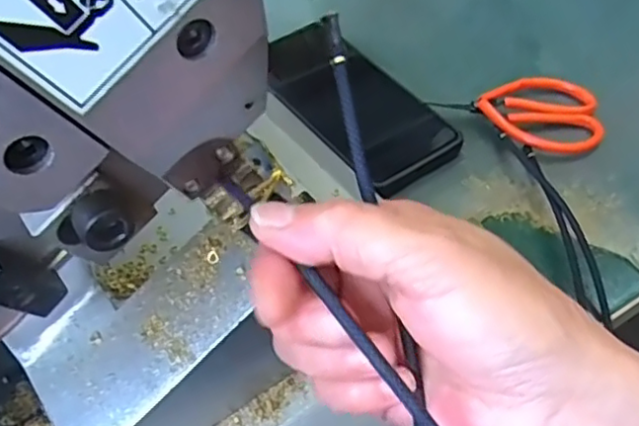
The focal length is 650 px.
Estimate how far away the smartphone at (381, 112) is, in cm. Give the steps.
Opposite edges: (273, 41), (430, 173)
True size across the view: about 14.1 cm
Apparent size = sqrt((430 - 273)^2 + (173 - 41)^2) = 205 px
Distance = focal length * true size / apparent size = 650 * 14.1 / 205 = 44.7 cm
